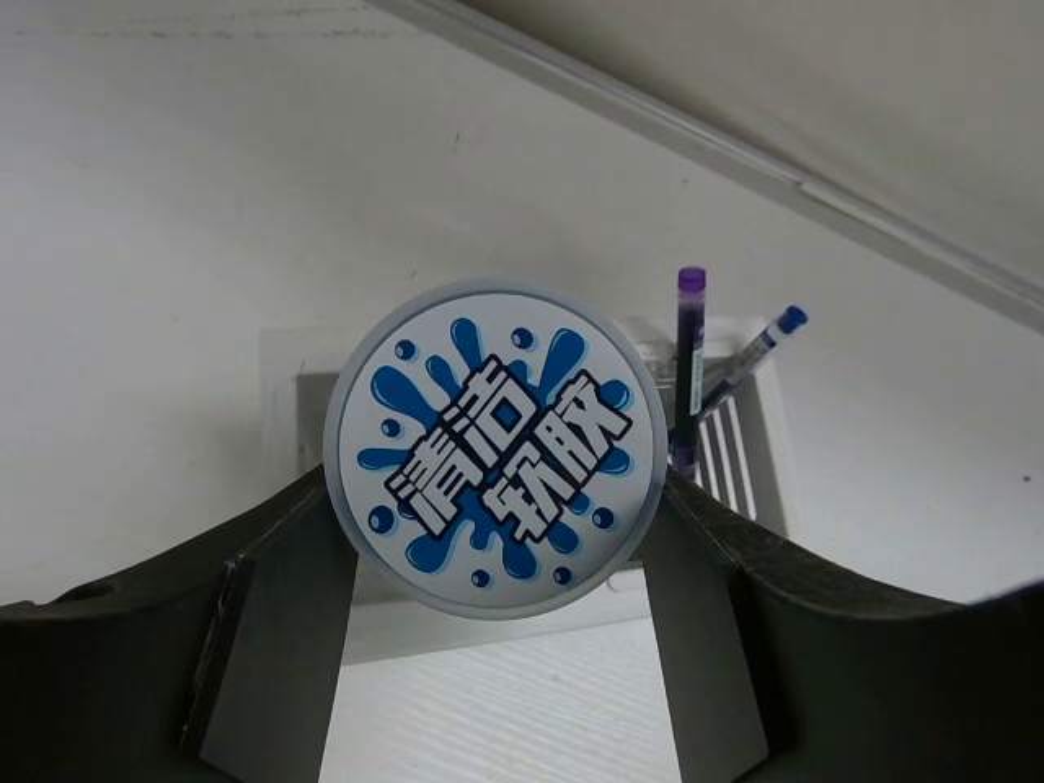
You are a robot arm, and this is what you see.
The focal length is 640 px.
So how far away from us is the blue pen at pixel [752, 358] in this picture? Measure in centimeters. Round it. Depth: 25 centimetres.
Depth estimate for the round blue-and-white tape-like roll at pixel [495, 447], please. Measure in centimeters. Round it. Roughly 12 centimetres.
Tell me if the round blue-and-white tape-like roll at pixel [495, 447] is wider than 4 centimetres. Yes.
